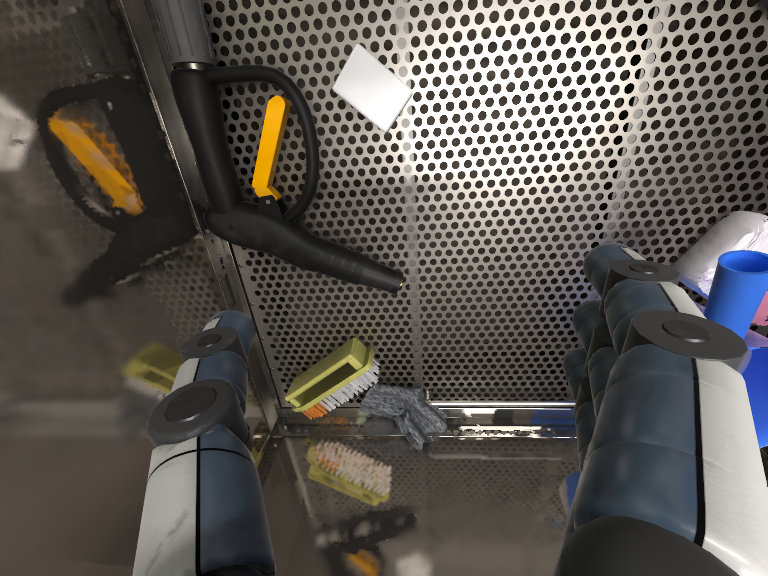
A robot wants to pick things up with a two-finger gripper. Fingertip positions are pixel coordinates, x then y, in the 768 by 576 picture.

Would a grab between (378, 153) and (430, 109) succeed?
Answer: No

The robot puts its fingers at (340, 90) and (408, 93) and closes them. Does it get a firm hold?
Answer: No

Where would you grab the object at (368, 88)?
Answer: [[355, 122], [394, 57]]

